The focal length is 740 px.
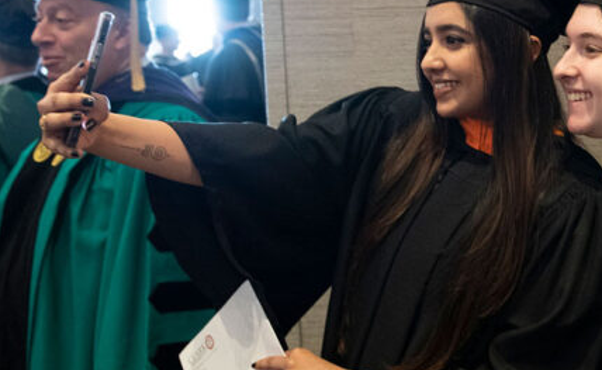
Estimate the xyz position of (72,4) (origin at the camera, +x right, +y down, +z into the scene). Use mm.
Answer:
(-574, -453, 1852)

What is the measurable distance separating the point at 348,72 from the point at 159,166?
1.01 metres

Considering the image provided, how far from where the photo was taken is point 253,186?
60.2 inches

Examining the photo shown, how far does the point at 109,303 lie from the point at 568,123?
3.45 ft

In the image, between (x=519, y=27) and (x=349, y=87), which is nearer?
(x=519, y=27)

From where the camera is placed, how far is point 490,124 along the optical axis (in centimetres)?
145

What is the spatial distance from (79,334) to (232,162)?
0.61m

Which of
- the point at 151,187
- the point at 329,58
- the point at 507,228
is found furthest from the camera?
the point at 329,58

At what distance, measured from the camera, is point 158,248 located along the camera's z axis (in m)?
1.70

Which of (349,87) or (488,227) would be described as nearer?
(488,227)

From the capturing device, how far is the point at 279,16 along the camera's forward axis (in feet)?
7.60

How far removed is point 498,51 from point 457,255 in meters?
0.39

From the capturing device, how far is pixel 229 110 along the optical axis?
3980 millimetres

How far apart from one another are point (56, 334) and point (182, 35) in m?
15.3

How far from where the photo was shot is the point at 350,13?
232cm

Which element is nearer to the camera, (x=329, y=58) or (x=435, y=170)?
(x=435, y=170)

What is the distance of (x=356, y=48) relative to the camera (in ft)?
7.67

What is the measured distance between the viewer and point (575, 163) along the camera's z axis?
1390mm

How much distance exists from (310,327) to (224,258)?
99 cm

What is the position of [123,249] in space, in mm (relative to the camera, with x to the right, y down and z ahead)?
(-400, 145, 1676)

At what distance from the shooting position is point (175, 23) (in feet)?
54.0

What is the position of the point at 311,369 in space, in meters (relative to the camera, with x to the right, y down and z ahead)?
(0.02, 0.35, 1.40)

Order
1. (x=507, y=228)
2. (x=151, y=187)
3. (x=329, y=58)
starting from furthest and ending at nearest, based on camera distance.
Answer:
(x=329, y=58)
(x=151, y=187)
(x=507, y=228)
